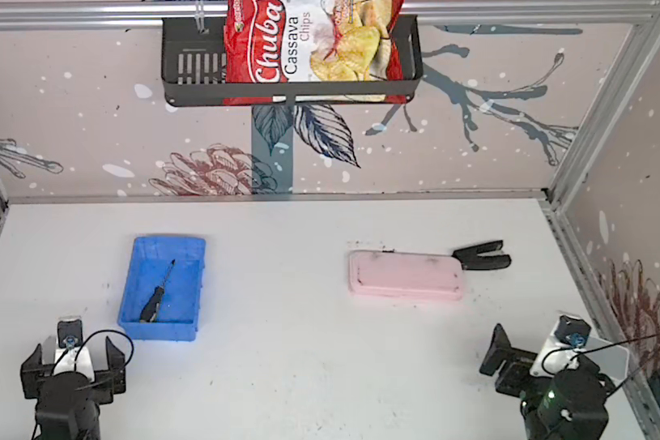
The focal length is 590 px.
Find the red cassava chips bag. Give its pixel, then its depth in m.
(278, 32), 0.886 m
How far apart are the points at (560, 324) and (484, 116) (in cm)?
52.9
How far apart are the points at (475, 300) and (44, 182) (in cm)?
89.4
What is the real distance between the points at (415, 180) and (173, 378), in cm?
66.2
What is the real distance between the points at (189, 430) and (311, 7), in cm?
66.7
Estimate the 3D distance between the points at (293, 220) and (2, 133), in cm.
61.0
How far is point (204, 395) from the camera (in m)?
0.96
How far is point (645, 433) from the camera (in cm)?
92.4
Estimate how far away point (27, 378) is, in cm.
80.3
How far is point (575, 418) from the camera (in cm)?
64.7
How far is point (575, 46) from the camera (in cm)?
100.8
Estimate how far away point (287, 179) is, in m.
1.25
